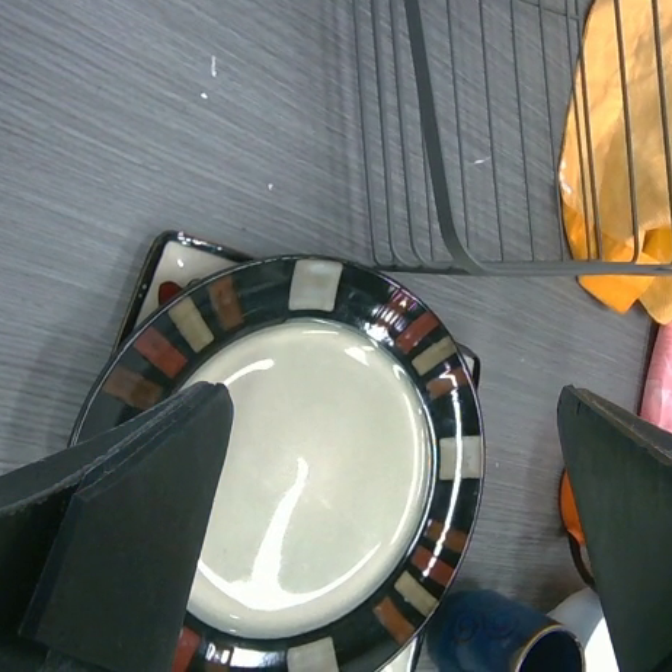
<question>Should someone behind the camera, looking the same way, grab the dark-blue cup at (x=480, y=632) with their right or left hand to avoid reaching across their body?
1. left
2. right</question>
<answer>2.</answer>
<question>Would lifting the dish rack at (x=467, y=61) straight up in the picture leave it on the left side of the image?
1. yes
2. no</question>
<answer>2.</answer>
